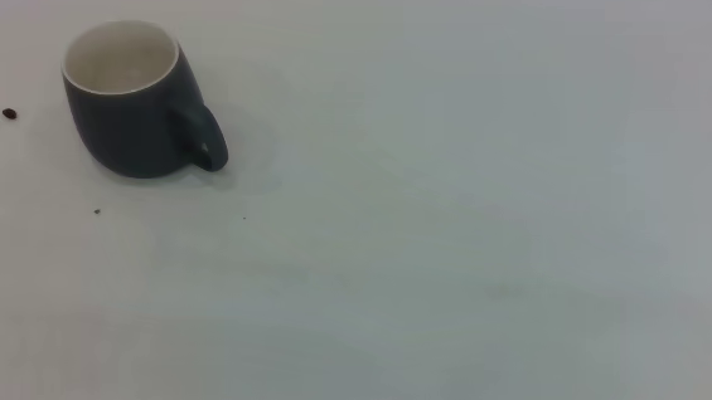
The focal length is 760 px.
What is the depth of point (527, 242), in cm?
57.9
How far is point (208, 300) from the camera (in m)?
0.545
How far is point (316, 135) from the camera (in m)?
0.629
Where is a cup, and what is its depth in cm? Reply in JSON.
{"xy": [144, 120], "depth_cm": 54.1}
